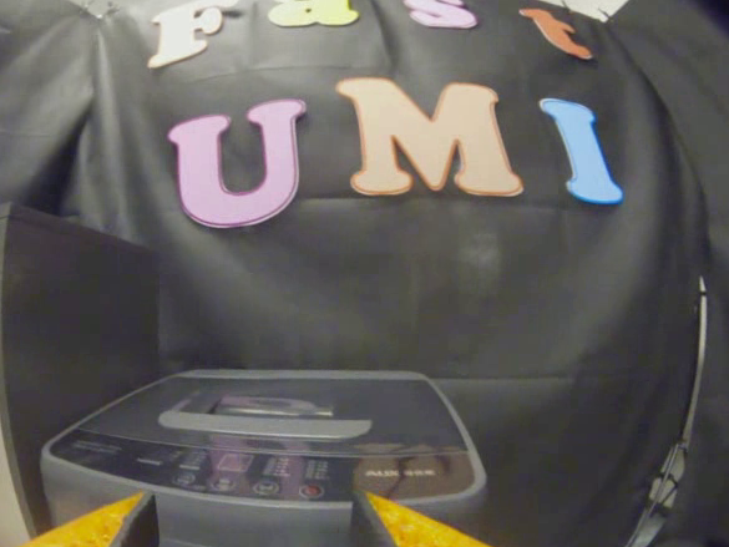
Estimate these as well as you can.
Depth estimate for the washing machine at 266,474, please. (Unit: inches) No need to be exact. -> Approx. 10 inches.
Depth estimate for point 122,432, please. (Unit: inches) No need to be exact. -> Approx. 12 inches.
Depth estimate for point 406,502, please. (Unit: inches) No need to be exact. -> Approx. 9 inches.
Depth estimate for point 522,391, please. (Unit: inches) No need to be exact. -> Approx. 28 inches.
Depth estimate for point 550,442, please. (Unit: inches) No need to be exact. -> Approx. 27 inches.
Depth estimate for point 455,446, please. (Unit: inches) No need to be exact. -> Approx. 12 inches.
